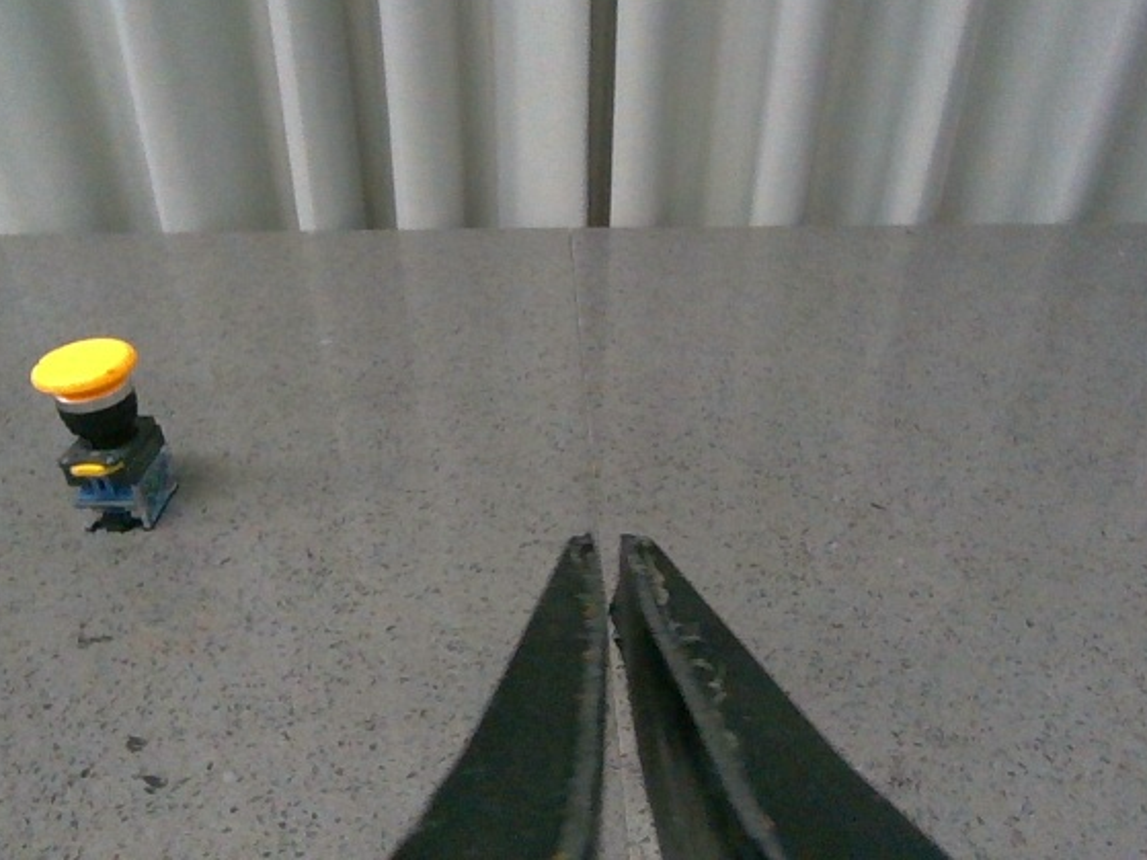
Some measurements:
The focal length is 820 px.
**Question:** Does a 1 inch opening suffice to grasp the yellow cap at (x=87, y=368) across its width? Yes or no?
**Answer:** no

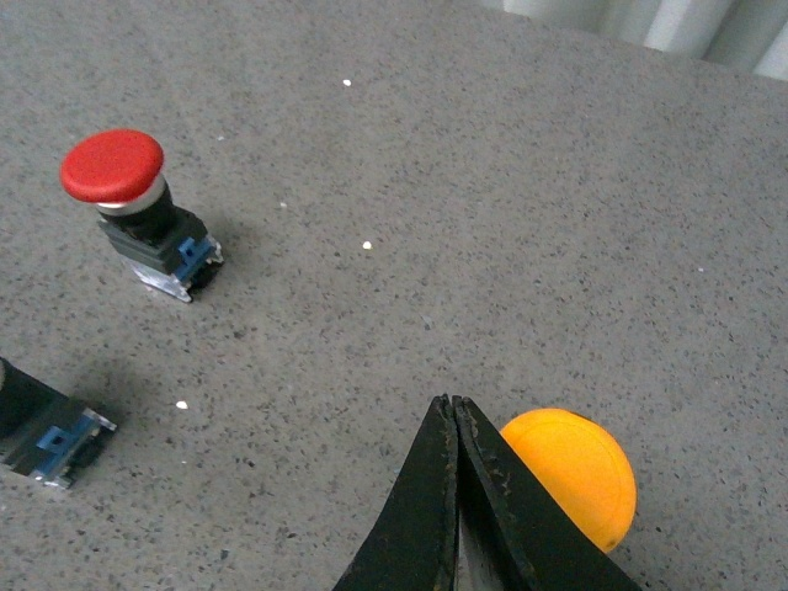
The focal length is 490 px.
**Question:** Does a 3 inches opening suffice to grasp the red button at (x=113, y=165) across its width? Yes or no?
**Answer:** yes

